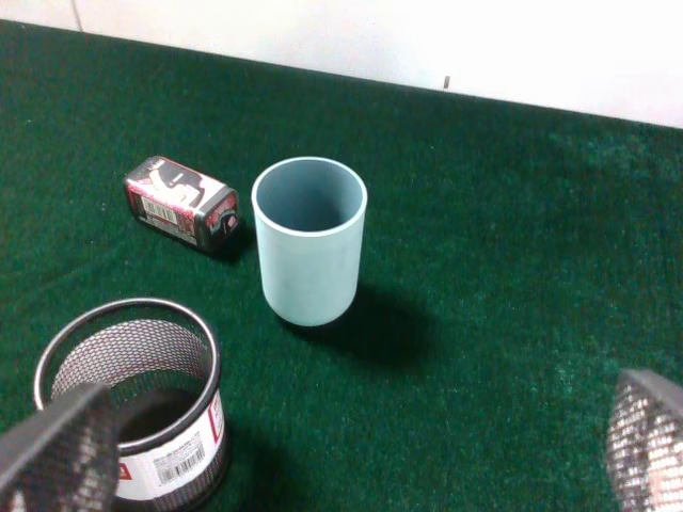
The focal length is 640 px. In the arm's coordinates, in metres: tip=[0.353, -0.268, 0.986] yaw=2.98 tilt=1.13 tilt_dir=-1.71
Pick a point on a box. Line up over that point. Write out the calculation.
Box: at (176, 200)
Where the gripper would land: below the image
Error right in the image ≈ -0.135 m
Error up in the image ≈ 0.299 m
Image right, in the arm's axes = (cos(yaw), sin(yaw)) = (cos(2.98), sin(2.98)) = (-0.987, 0.161)
Image up, in the arm's axes = (-sin(yaw), cos(yaw)) = (-0.161, -0.987)
Move = error right × image right + error up × image up = -0.135 × (-0.987, 0.161) + 0.299 × (-0.161, -0.987) = (0.085, -0.317) m
New position = tip + move = (0.353, -0.268) + (0.085, -0.317) = (0.438, -0.585) m
Distance to move = √(0.085² + (-0.317)²) = 0.328 m
Lined up before moving (within 0.02 m)? 0.328 ≥ 0.02, so no
